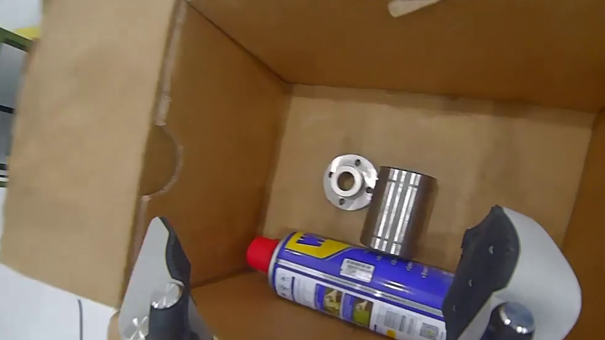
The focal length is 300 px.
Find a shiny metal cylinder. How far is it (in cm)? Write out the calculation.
Position in the image: (394, 221)
Opposite edges: (386, 253), (409, 170)
Size in pixels = sqrt((409 - 386)**2 + (253 - 170)**2) = 86 px
Physical size ~ 7.0 cm
Depth = focal length * physical size / size in pixels = 300 * 7.0 / 86 = 24.4 cm
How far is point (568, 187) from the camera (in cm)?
23.2
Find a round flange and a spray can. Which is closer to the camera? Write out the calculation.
Round flange: pixel (351, 175), depth ~ 29.8 cm
Spray can: pixel (389, 296), depth ~ 22.6 cm
Depths: 22.6 < 29.8
Answer: spray can
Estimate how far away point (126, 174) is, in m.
0.20
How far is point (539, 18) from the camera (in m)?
0.14
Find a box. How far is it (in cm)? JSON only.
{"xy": [535, 51], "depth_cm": 16.5}
